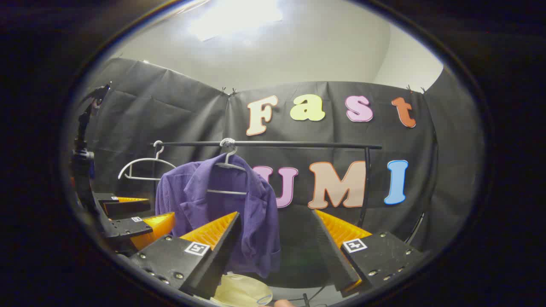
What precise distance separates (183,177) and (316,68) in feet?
4.16

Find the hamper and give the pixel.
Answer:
[241,292]

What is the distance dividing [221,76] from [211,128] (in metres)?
0.74

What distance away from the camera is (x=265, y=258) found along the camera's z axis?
0.40m

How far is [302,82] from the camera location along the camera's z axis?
0.92 m

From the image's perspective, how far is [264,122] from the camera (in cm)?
95.1

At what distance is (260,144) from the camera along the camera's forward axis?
0.43 metres

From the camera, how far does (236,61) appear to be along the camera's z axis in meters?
1.05

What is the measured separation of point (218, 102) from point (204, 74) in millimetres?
521

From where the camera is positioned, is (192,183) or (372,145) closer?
(192,183)

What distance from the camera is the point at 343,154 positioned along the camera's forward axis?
693 mm

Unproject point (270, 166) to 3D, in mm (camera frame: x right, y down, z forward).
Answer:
(-21, 68, 863)

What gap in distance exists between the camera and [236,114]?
1.09 meters

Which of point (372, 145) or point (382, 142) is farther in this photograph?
point (382, 142)

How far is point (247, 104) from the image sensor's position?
106.9cm

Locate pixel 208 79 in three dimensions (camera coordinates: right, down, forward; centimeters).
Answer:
(-67.8, -91.0, 106.8)

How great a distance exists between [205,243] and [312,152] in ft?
2.47

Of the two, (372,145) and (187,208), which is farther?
(372,145)
